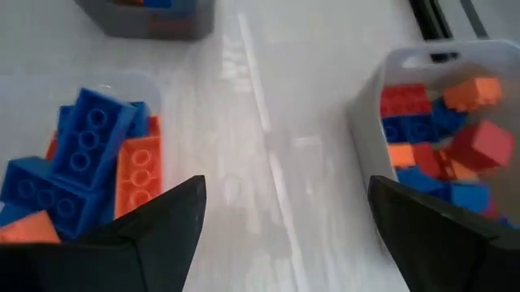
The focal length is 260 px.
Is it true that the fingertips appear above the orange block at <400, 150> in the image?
no
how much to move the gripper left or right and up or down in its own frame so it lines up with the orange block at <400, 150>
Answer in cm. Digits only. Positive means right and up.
11.8, -3.3
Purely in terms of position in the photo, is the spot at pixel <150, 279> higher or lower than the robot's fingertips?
lower
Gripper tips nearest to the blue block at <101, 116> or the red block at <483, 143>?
blue block
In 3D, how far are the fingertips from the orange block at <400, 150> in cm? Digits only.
17.8
